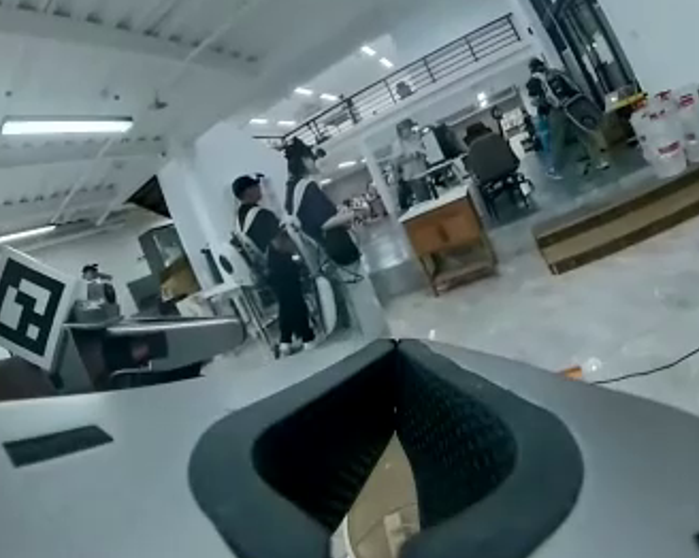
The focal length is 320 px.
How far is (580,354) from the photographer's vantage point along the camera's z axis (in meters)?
1.305

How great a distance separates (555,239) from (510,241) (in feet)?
1.596

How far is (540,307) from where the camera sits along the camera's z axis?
181.6 centimetres

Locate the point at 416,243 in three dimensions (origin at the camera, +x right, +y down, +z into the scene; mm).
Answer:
(571, -288, 2718)

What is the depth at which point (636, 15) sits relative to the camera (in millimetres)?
1694

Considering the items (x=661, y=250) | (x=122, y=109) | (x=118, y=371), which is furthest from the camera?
(x=122, y=109)

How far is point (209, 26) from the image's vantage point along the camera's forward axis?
208.0cm

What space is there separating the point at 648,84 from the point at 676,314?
3.085 meters

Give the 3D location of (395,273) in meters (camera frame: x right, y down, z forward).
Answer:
(0.468, -0.046, 3.345)

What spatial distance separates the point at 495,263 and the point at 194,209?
3.663 m

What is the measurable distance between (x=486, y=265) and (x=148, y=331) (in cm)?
276.1

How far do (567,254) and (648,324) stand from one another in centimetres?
93.5

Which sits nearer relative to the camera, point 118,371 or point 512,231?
point 118,371

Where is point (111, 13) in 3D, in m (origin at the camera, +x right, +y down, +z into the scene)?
(-1.730, -1.631, 1.472)

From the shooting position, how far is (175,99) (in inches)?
118.14

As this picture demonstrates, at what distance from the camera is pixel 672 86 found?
1.818m

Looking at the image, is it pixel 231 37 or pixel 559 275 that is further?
pixel 231 37

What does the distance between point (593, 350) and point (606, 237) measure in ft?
3.515

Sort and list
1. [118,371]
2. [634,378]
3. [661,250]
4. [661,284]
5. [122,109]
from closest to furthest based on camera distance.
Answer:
[118,371] → [634,378] → [661,284] → [661,250] → [122,109]

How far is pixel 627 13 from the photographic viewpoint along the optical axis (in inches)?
70.42

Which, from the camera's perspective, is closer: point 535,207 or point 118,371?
point 118,371

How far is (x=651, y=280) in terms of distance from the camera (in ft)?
4.431

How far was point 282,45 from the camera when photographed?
8.790 feet
